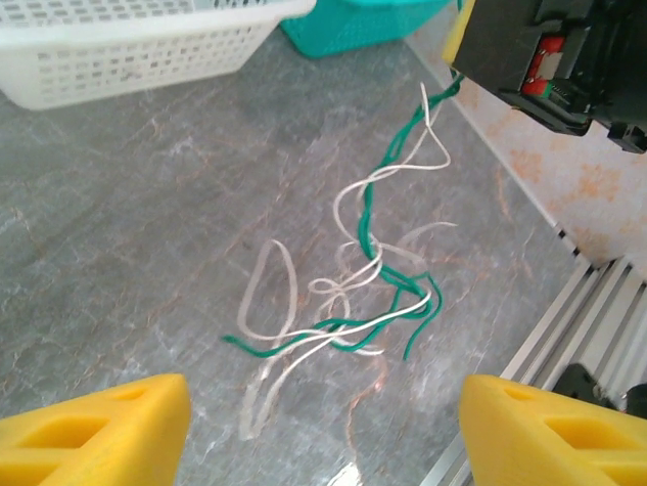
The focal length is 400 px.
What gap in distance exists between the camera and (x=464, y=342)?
14.82 inches

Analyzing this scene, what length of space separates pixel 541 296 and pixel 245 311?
333 millimetres

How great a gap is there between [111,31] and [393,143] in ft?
0.967

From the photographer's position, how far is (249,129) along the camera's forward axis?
14.66 inches

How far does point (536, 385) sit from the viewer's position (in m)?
0.392

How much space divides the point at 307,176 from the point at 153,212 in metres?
0.141

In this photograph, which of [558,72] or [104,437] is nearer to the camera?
[104,437]

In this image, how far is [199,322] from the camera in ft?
0.937

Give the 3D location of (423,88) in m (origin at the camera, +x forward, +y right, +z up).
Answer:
(0.501, 0.125, 0.193)

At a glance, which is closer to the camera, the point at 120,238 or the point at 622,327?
the point at 120,238

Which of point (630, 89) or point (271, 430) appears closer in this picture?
point (630, 89)

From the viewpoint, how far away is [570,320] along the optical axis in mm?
451

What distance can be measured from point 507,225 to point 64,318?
0.444 metres

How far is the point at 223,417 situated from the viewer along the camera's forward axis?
26.7cm

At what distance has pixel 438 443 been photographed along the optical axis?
1.062ft

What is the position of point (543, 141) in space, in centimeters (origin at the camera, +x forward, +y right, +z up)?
(55.2, 30.2, 13.9)

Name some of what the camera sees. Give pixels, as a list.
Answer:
- white wire (337,206)

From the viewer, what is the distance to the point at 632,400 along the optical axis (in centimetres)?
29.7
